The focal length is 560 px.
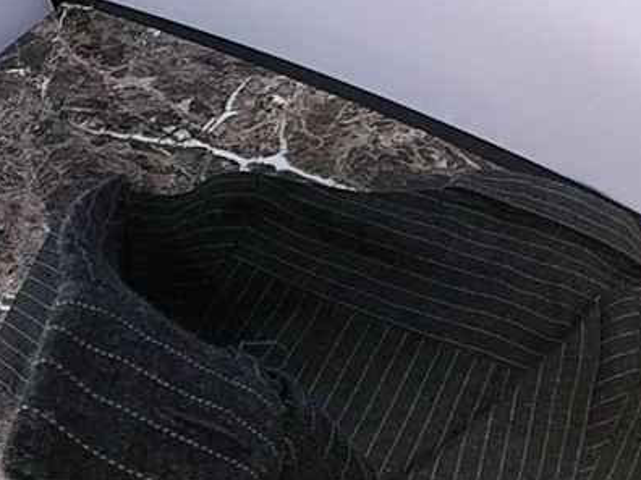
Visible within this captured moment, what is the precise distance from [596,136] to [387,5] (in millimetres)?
187

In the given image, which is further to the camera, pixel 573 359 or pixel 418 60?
pixel 418 60

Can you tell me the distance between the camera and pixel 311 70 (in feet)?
1.634

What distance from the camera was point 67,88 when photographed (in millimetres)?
466

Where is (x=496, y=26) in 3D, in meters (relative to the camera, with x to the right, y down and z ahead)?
(0.126, -0.147, 0.358)

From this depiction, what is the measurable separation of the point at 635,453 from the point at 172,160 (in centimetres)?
38.1

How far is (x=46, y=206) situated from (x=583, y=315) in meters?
0.392

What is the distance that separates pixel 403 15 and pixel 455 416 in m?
0.285

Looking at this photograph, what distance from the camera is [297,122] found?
17.13 inches

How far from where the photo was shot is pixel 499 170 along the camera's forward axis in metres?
0.404

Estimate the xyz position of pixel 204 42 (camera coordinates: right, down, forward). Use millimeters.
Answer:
(-109, -189, 500)

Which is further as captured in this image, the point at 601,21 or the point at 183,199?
the point at 183,199

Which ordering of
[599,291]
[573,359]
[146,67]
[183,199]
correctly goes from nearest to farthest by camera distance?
[573,359]
[599,291]
[183,199]
[146,67]

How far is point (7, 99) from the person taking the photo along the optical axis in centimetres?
46.3

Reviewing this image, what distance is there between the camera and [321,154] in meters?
0.417

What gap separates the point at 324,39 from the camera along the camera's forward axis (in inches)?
18.04

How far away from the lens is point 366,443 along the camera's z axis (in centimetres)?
28.6

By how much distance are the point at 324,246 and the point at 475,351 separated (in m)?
0.118

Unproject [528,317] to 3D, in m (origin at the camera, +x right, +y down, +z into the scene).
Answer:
(0.127, 0.048, 0.322)

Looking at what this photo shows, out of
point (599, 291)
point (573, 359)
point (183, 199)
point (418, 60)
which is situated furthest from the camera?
point (418, 60)

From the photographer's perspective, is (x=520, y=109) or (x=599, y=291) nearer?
(x=599, y=291)

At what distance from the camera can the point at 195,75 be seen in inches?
18.43

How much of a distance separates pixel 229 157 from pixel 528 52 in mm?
236
